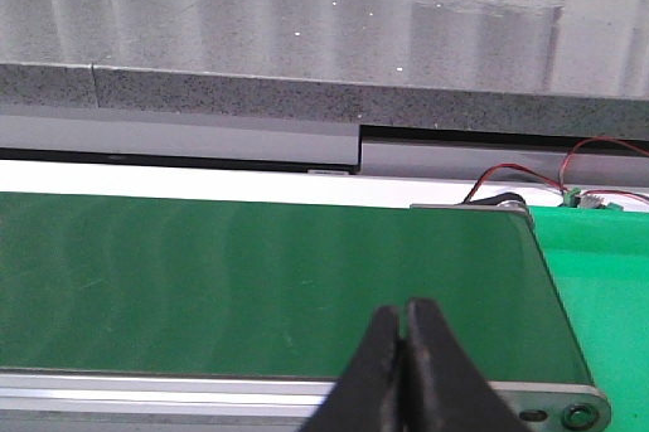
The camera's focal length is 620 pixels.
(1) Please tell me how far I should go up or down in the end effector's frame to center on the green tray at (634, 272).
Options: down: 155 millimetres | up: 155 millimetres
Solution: down: 155 millimetres
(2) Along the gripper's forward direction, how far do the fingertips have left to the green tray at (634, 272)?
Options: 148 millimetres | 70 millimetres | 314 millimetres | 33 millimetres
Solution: 314 millimetres
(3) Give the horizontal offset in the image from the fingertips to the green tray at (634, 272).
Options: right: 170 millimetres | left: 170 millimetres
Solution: right: 170 millimetres
